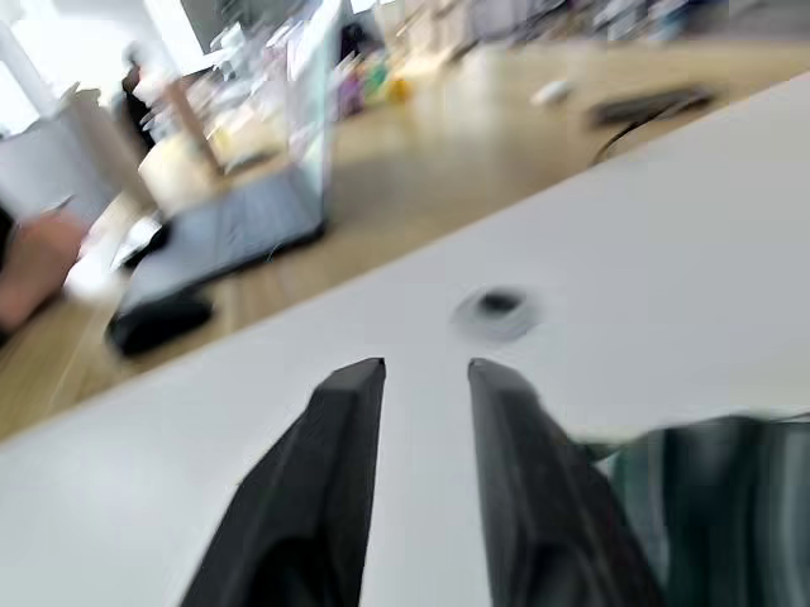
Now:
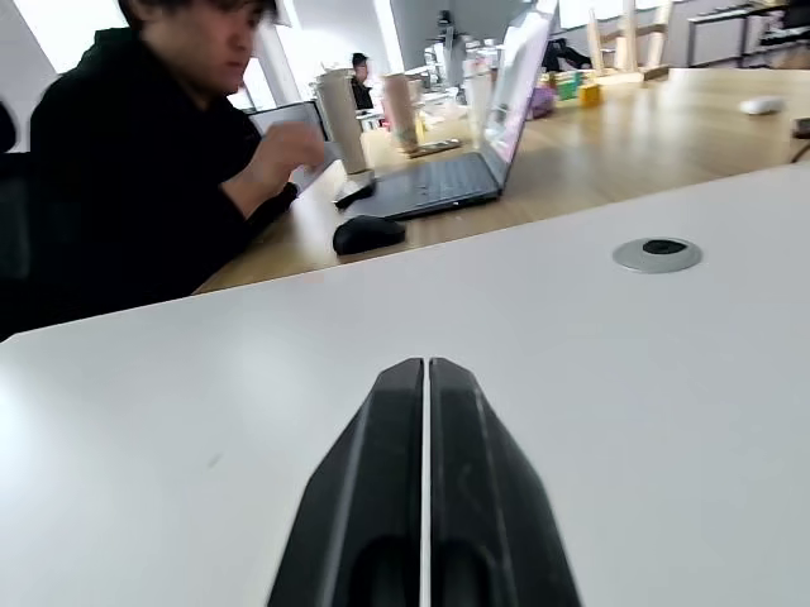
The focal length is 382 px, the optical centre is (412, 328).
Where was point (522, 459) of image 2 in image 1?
on the gripper
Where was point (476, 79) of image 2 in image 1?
[266, 82]
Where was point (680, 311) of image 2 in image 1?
[545, 387]
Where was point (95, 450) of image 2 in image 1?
out of view
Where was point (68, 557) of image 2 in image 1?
out of view
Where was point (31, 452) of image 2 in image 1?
out of view
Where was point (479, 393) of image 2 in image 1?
on the gripper
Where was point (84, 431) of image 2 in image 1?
out of view
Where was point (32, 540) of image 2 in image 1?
out of view
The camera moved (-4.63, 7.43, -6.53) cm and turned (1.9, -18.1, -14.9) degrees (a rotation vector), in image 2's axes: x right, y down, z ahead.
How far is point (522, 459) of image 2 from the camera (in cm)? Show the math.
In image 1: it moves with the camera, so can't triangulate
Estimated depth ≈ 6.6 cm
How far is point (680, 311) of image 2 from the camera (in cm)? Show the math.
In image 1: (545, 387)
Lens distortion: small
Corrected for the turn = (545, 387) rotated by (-1.9, 18.1, 14.9) degrees = (676, 468)
Parallax in y = 468 - 311 = 157 px
Pixels from centre = 468 - 328 = 140 px
Depth = (focal length * move down - pixels from centre * move ahead) / parallax = (382 * 7.43 - 140 * (-6.53)) / 157 = (2838.26 - (-914.2)) / 157 = 3752.46 / 157 = 23.9 cm
